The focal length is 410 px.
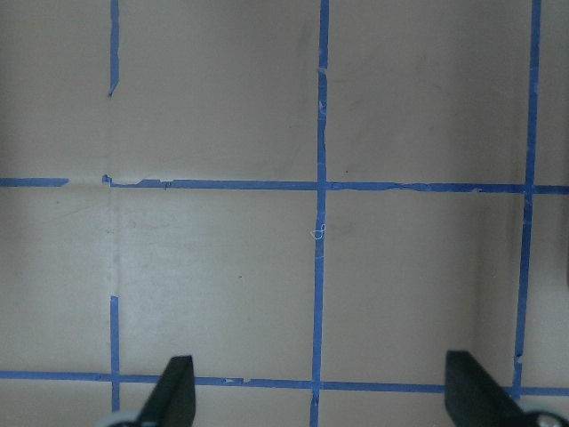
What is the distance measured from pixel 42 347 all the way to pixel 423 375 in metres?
0.47

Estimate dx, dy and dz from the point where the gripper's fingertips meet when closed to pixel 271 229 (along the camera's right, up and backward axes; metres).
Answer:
(-0.029, 0.039, -0.330)

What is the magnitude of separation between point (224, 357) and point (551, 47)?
524mm

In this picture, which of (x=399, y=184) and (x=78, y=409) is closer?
(x=399, y=184)

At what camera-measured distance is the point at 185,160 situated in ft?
1.60

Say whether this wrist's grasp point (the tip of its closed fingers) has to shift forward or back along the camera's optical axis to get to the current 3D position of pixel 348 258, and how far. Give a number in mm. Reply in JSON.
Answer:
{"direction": "forward", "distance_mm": 329}

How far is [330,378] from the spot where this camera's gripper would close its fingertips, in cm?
37.0

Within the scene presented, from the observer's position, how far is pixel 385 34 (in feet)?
1.54

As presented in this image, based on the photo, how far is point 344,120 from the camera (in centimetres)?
47.9

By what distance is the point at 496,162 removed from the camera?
1.562 ft

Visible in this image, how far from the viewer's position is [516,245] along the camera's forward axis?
0.48m

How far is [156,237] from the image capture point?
0.50m

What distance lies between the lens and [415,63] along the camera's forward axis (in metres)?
0.47

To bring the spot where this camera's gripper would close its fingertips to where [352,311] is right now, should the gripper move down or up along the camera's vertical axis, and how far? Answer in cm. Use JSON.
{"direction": "down", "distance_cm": 5.9}

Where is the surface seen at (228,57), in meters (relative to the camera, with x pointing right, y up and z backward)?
(-0.068, 0.181, -0.479)

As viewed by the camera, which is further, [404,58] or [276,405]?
[276,405]

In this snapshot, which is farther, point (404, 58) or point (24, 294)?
point (24, 294)

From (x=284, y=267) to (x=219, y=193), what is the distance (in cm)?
11.7

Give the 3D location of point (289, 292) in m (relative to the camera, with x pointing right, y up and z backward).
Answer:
(0.004, -0.094, -0.495)

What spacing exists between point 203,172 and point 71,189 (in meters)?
0.16

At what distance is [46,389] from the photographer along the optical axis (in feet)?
1.69

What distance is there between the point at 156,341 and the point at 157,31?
368mm

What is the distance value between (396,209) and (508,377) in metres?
0.24

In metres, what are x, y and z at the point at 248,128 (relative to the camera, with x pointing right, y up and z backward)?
(-0.044, 0.099, -0.484)

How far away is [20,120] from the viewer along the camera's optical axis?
49.3cm
